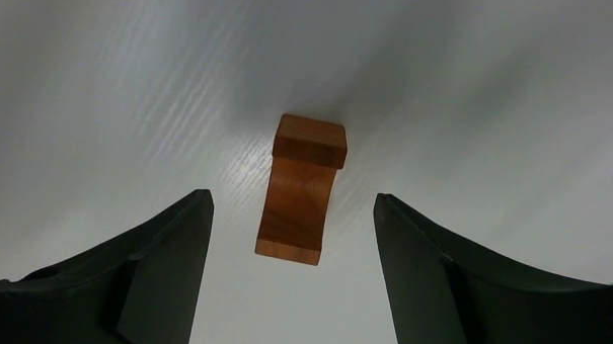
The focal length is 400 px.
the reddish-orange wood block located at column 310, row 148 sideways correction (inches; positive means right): 0.3
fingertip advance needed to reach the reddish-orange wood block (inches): 0.9
